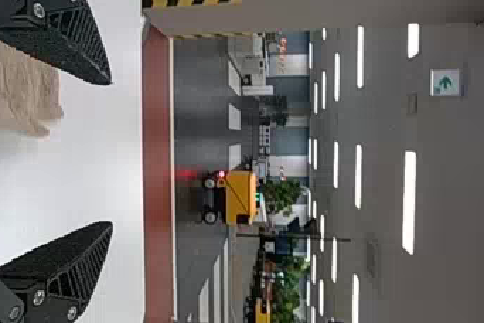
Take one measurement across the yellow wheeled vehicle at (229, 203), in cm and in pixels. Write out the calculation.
Real size ≈ 73.0 cm
Opposite edges: (229, 172), (229, 224)
Apparent size = 224 − 172 = 52 px
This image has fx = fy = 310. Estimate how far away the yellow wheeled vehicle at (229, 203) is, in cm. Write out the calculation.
Distance from the camera = focal length × real size / apparent size = 310 × 73.0 / 52 = 435.2 cm
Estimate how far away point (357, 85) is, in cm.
641.6
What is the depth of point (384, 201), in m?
4.751
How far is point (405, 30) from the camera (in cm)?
398.3
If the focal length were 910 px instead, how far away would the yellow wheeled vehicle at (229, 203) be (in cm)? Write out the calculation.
Distance from the camera = focal length × real size / apparent size = 910 × 73.0 / 52 = 1277.5 cm
